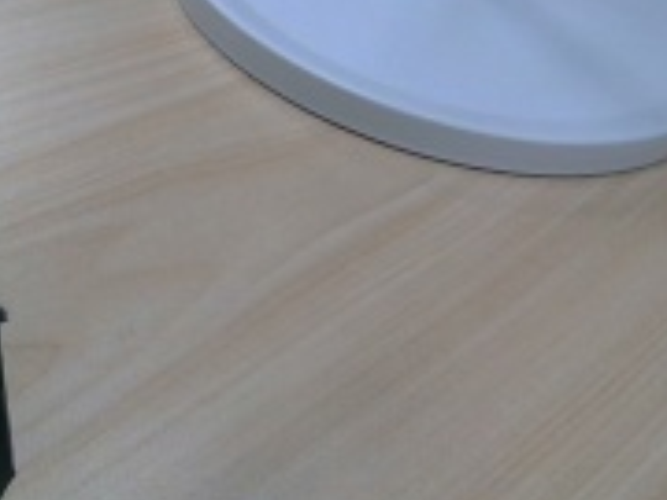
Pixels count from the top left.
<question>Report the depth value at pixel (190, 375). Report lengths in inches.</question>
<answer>6.6in or so.</answer>
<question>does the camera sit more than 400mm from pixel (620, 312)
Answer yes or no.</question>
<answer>no</answer>
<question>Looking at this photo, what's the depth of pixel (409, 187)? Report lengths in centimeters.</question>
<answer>Approximately 22.2cm.</answer>
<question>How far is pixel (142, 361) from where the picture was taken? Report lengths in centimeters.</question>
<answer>About 16.7cm from the camera.</answer>
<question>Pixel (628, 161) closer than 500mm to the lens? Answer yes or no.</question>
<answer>yes</answer>
